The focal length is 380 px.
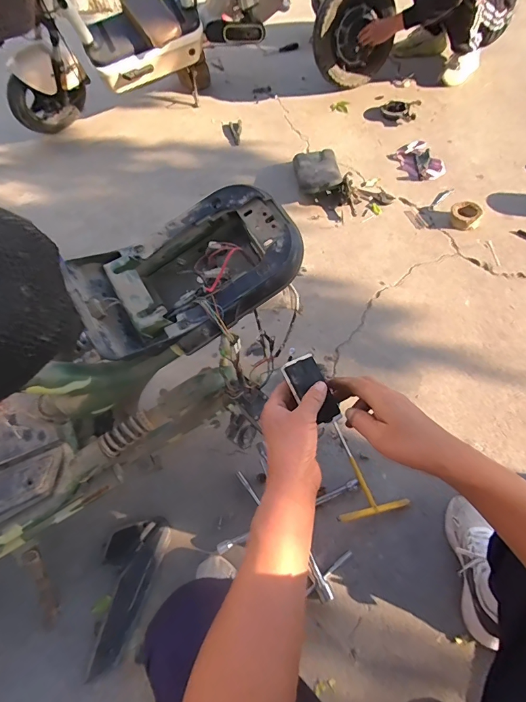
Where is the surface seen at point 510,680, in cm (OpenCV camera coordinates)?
(26.4, 35.1, 40.9)

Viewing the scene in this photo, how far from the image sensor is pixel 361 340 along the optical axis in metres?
1.102

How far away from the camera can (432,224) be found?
4.235ft

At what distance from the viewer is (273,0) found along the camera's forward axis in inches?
68.07

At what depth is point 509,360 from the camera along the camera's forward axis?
101.1cm

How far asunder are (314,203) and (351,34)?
77.1 cm

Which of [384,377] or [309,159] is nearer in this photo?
[384,377]

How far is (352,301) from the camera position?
1.177 m

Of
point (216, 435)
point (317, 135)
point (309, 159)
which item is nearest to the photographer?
point (216, 435)

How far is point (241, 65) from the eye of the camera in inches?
79.46

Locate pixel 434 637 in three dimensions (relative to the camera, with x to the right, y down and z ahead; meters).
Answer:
(0.318, 0.531, 0.713)

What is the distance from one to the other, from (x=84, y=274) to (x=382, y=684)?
85.7cm

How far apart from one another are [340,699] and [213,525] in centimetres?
38.2

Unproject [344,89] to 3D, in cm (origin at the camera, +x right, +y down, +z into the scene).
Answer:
(36.8, -117.8, 173.2)

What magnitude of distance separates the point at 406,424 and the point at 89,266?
0.472 metres

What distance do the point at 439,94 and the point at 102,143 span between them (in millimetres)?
1512

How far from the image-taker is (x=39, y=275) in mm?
376

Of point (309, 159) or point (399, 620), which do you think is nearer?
point (399, 620)

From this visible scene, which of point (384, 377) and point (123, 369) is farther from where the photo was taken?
point (384, 377)

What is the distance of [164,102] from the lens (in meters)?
1.886

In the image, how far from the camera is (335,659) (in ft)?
2.333

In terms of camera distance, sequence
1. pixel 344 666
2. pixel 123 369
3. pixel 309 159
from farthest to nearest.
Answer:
1. pixel 309 159
2. pixel 344 666
3. pixel 123 369

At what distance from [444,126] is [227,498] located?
161.1 centimetres
